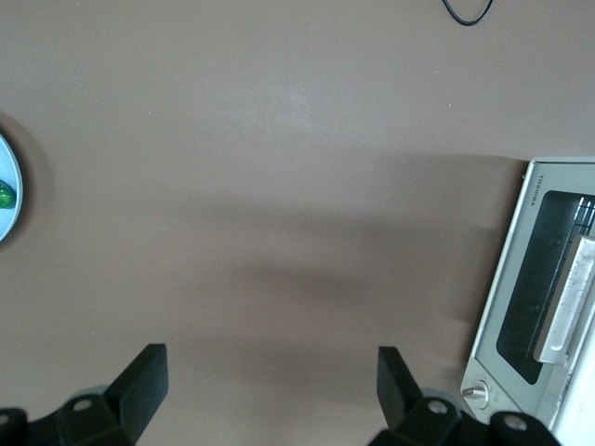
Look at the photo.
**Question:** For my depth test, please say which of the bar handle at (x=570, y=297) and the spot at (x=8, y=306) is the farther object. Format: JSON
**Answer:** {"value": "spot at (x=8, y=306)"}

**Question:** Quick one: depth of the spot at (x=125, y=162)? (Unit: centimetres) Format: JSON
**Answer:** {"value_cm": 50.9}

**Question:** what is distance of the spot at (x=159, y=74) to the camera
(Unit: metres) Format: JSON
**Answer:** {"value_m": 0.488}

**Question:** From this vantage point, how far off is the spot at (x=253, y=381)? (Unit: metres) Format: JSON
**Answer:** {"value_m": 0.571}

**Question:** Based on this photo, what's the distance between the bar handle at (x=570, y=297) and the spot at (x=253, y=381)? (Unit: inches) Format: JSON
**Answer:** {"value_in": 17.5}

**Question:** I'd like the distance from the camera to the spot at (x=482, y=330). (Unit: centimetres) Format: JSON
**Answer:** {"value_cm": 52.4}

